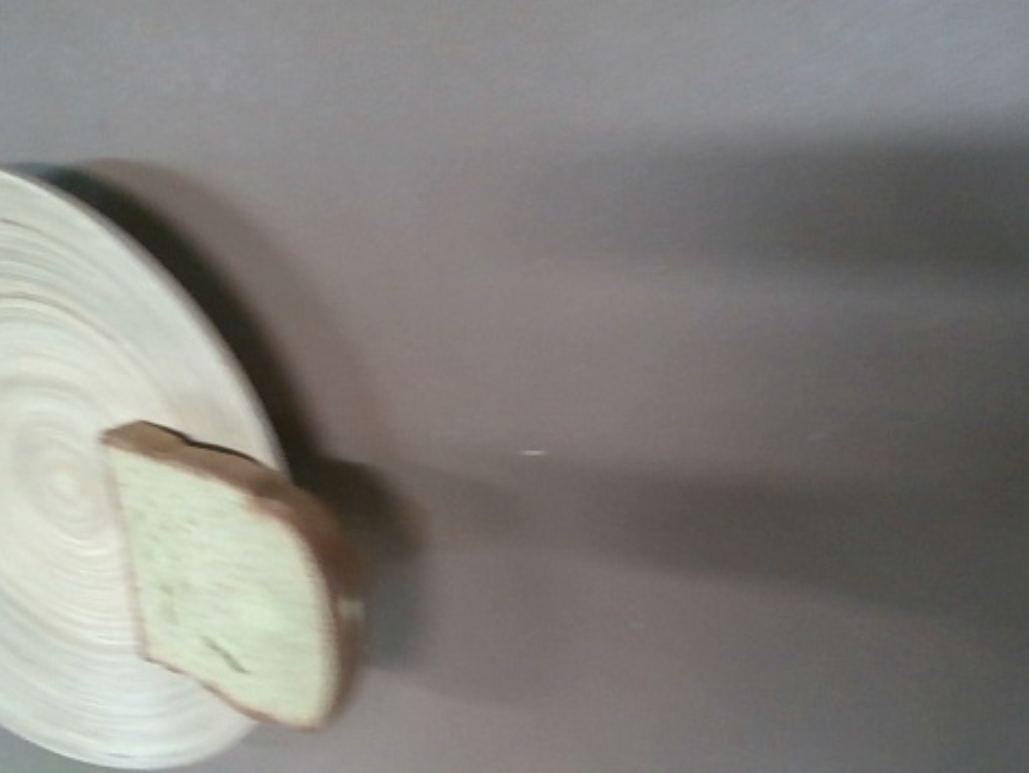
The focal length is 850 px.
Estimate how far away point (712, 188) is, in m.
0.25
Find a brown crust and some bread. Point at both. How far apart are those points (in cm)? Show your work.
Brown crust: at (277, 495), depth ≈ 28.8 cm
Bread: at (242, 567), depth ≈ 30.1 cm
Gap across the image ≈ 3.0 cm
Depth gap = 30.1 - 28.8 = 1.3 cm
Total distance = √(gap across the image² + depth gap²) = √(3.0² + 1.3²) = 3.3 cm
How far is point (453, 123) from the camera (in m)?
0.27
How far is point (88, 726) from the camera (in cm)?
46.9
